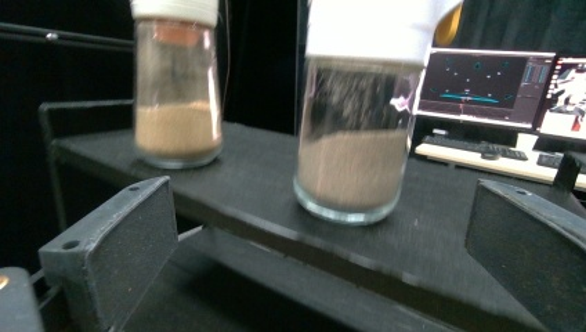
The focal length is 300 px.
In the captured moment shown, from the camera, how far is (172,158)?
0.20m

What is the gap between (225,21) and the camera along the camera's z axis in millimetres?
1064

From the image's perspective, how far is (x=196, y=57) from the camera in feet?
0.62

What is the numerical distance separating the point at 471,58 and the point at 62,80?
7.683 ft

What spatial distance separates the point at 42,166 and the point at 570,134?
2660mm

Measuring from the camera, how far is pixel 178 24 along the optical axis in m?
0.18

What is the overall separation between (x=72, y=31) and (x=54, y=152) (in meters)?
0.78

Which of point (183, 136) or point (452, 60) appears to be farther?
point (452, 60)

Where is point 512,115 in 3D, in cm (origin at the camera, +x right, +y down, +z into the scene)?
(149.0, -34.0, 202.3)

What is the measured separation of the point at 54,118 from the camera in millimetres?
232

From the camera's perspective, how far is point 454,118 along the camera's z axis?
2.21 meters

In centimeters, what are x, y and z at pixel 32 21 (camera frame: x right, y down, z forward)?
(-63.3, -35.1, 72.8)

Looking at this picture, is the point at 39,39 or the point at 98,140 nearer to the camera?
the point at 98,140

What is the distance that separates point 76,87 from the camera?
84.3cm

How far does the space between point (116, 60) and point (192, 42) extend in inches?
35.14

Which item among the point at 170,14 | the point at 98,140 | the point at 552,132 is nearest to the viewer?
the point at 170,14

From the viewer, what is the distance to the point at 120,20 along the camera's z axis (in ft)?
2.88

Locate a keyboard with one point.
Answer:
[469, 148]
